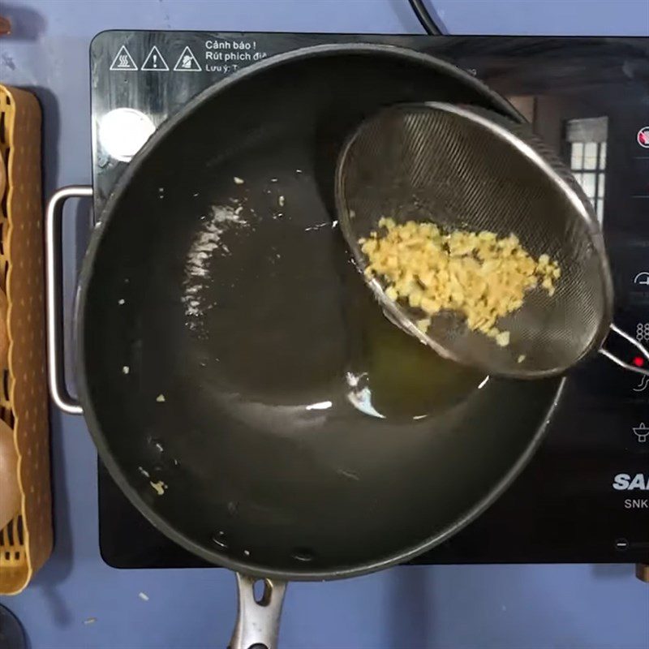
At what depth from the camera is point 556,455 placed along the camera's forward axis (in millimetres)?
631

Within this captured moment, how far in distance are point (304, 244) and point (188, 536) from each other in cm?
21

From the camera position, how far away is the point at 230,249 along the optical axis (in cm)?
60

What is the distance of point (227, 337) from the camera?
600 millimetres

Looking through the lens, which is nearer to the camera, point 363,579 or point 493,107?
point 493,107

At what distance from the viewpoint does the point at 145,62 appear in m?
0.57

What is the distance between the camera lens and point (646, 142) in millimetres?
596

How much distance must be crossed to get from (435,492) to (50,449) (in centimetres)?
28

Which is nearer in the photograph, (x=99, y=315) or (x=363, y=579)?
(x=99, y=315)

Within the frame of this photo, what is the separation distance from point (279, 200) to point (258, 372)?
0.12 meters

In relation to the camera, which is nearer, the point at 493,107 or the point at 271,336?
the point at 493,107

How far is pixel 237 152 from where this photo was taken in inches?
23.0

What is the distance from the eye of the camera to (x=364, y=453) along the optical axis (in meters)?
0.61

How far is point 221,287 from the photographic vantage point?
60 centimetres

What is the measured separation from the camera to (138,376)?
568 mm

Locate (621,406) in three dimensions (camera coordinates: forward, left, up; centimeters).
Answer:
(62, -22, -6)

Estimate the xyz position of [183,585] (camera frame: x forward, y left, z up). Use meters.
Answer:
(0.67, 0.11, -0.20)

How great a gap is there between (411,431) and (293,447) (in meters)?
0.09

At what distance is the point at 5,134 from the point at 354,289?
25 cm

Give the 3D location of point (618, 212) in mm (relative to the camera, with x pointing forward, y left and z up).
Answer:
(603, -206, 78)

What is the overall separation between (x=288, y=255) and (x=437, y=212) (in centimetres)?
11
